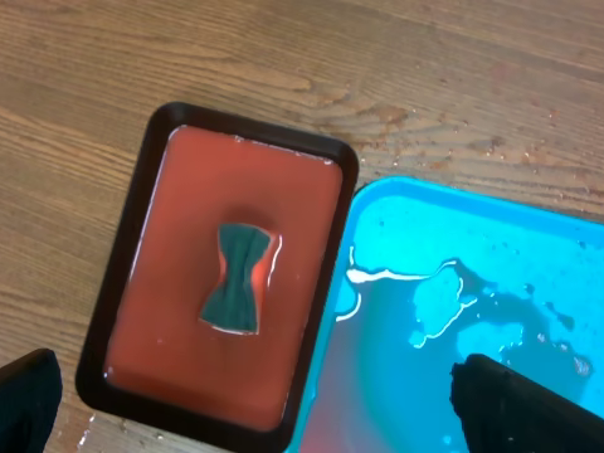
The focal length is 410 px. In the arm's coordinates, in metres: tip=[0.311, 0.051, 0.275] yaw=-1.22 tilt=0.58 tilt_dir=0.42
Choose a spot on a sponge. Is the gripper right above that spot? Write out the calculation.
Sponge: at (230, 310)
Where the gripper would land: (271, 301)
Offset right in the picture ~ -0.034 m
Offset up in the picture ~ -0.006 m
Picture right, in the arm's axes = (cos(yaw), sin(yaw)) = (cos(-1.22), sin(-1.22)) = (0.344, -0.939)
Picture up, in the arm's axes = (-sin(yaw), cos(yaw)) = (0.939, 0.344)
Move = offset right * picture right + offset up * picture up = -0.034 * (0.344, -0.939) + (-0.006) * (0.939, 0.344) = (-0.017, 0.030) m
Target = tip + move = (0.311, 0.051) + (-0.017, 0.030) = (0.294, 0.081) m
Distance to move = sqrt((-0.017)**2 + 0.030**2) = 0.034 m
Lined up (within 0.02 m)? 0.034 >= 0.02, so no
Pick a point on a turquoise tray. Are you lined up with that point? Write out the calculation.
Turquoise tray: at (493, 277)
Where the gripper would land: (271, 301)
Offset right in the picture ~ 0.198 m
Offset up in the picture ~ 0.024 m
Picture right, in the arm's axes = (cos(yaw), sin(yaw)) = (cos(-1.22), sin(-1.22)) = (0.344, -0.939)
Picture up, in the arm's axes = (-sin(yaw), cos(yaw)) = (0.939, 0.344)
Move = offset right * picture right + offset up * picture up = 0.198 * (0.344, -0.939) + 0.024 * (0.939, 0.344) = (0.091, -0.178) m
Target = tip + move = (0.311, 0.051) + (0.091, -0.178) = (0.402, -0.127) m
Distance to move = sqrt(0.091**2 + (-0.178)**2) = 0.200 m
Lined up (within 0.02 m)? 0.200 >= 0.02, so no
